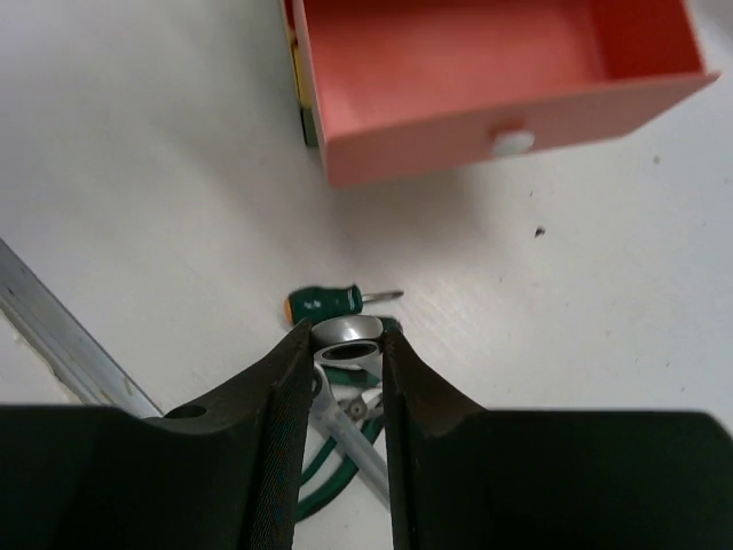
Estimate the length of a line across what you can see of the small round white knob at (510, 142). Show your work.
Physical size ≈ 2.2 cm
Opposite edges: (493, 145), (535, 140)
Size in pixels = √((535 - 493)² + (145 - 140)²) = 42 px
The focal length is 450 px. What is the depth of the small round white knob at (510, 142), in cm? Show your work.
Distance = focal length × physical size / size in pixels = 450 × 2.2 / 42 = 23.6 cm
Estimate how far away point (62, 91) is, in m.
0.394
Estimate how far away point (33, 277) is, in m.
0.364
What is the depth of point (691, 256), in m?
0.415
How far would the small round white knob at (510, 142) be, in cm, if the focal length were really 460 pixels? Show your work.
Distance = focal length × physical size / size in pixels = 460 × 2.2 / 42 = 24.1 cm
